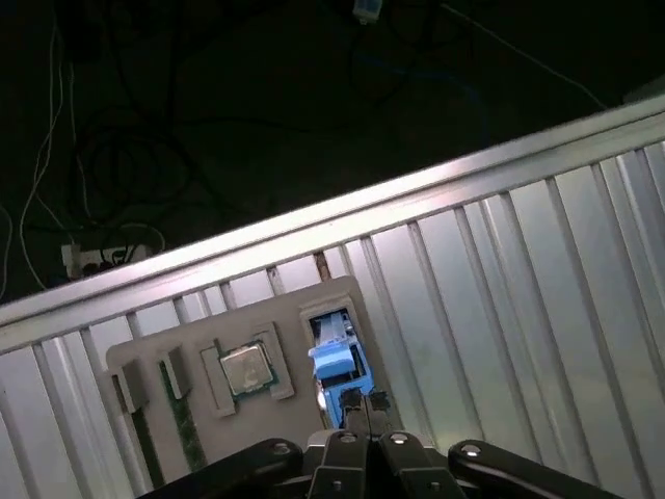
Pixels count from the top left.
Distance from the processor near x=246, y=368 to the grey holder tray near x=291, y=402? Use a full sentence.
The processor near x=246, y=368 lies at a distance from the grey holder tray near x=291, y=402 of about 4.7 cm.
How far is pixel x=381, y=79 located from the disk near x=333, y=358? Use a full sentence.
The 3D distance between pixel x=381, y=79 and the disk near x=333, y=358 comes to 111.8 cm.
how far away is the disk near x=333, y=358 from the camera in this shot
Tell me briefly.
The disk near x=333, y=358 sits 17.2 cm from the camera.
